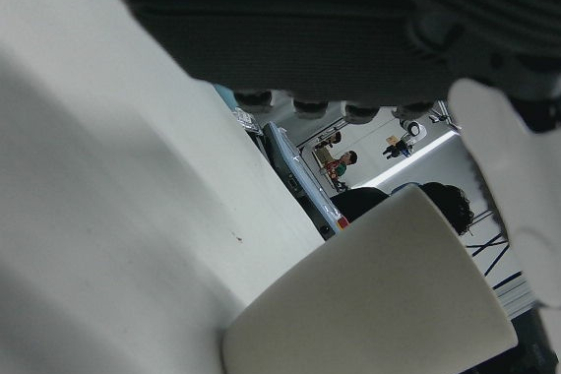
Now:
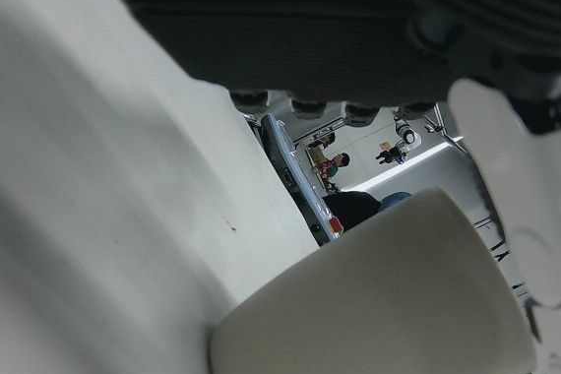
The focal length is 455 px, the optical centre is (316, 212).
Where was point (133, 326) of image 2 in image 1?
[150, 333]
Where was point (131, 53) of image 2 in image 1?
[129, 86]
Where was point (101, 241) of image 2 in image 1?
[116, 262]
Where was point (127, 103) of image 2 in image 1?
[129, 135]
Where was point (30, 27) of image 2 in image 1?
[37, 79]
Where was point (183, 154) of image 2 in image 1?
[185, 174]
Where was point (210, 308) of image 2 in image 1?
[220, 314]
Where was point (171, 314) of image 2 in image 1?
[184, 321]
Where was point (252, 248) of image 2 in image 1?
[258, 255]
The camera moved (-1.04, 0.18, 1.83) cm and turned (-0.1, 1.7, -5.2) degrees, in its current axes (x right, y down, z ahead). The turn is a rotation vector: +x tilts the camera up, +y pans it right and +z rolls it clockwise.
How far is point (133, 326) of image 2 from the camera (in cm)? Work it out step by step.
In image 1: (150, 333)
Lens distortion: small
With the camera's turn undone = (150, 333) rotated by (0.1, -1.7, 5.2) degrees = (124, 317)
Shift in x = 124 - 133 = -9 px, too small to triangulate
Depth: about 13.6 cm
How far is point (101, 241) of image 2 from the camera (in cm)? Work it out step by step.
In image 1: (116, 262)
Lens distortion: small
With the camera's turn undone = (116, 262) rotated by (0.1, -1.7, 5.2) degrees = (96, 243)
Shift in x = 96 - 101 = -5 px, too small to triangulate
Depth: about 14.1 cm
